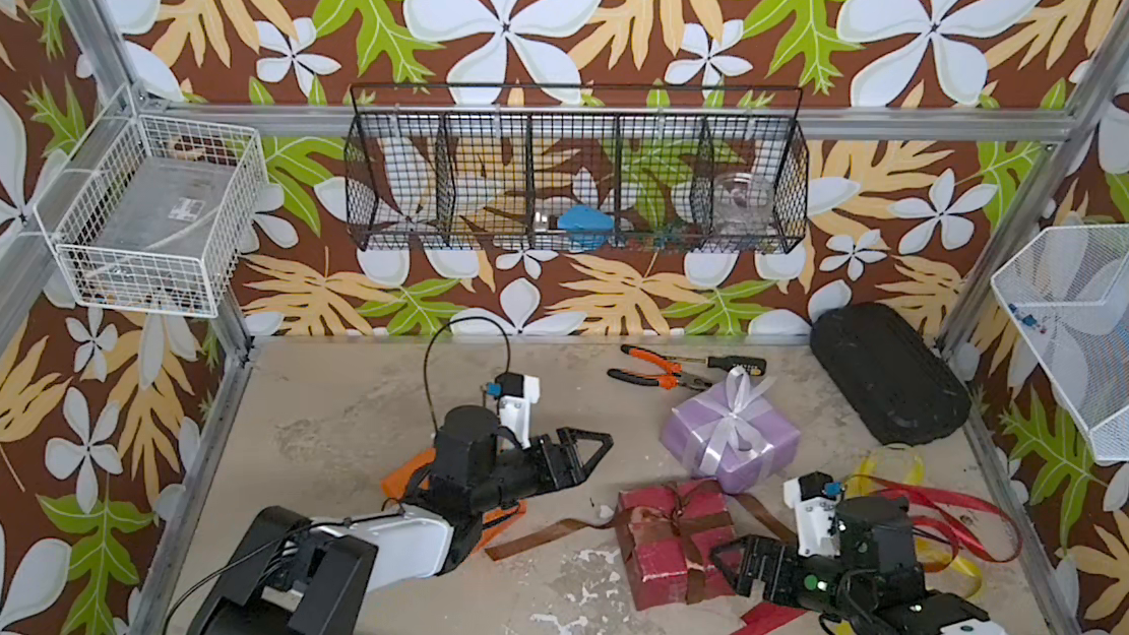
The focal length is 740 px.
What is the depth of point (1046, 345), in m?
1.026
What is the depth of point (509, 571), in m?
0.974
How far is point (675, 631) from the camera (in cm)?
92.6
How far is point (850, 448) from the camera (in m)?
1.101
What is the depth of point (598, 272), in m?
1.167
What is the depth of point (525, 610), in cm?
93.9
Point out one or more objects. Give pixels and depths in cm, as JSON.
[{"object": "black oval case", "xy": [908, 392], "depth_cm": 108.9}, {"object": "orange handled pliers", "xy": [675, 377], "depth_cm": 116.7}]
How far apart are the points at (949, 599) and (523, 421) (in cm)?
45.9
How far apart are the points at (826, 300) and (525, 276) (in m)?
0.489
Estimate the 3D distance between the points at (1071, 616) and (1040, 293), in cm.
44.3
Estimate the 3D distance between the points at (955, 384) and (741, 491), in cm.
37.1
